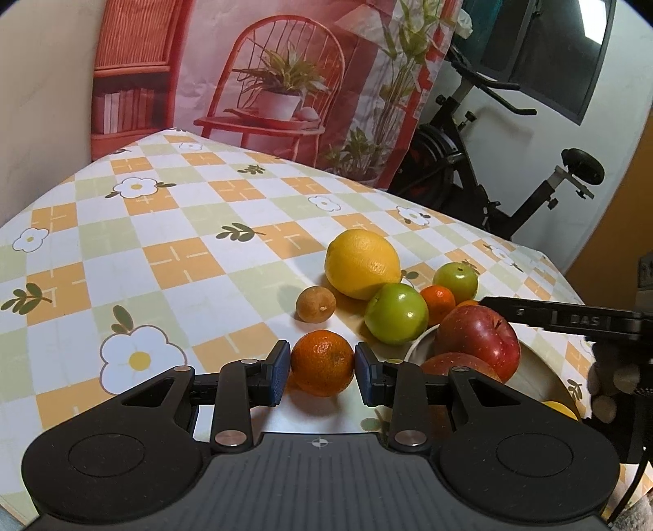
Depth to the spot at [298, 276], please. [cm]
Roughly 26.6 centimetres.
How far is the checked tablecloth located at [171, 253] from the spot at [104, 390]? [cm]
Roughly 13.4 centimetres.
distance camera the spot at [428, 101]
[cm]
Roughly 125.2 centimetres.
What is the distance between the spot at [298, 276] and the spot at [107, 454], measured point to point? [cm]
Roughly 22.5 centimetres.
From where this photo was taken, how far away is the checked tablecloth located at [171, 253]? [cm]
Roughly 23.8 centimetres.
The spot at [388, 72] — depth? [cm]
Roughly 95.0 centimetres.
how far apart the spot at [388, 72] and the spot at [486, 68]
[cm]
Roughly 88.4 centimetres.
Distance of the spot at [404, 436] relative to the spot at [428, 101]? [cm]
Roughly 157.1 centimetres.
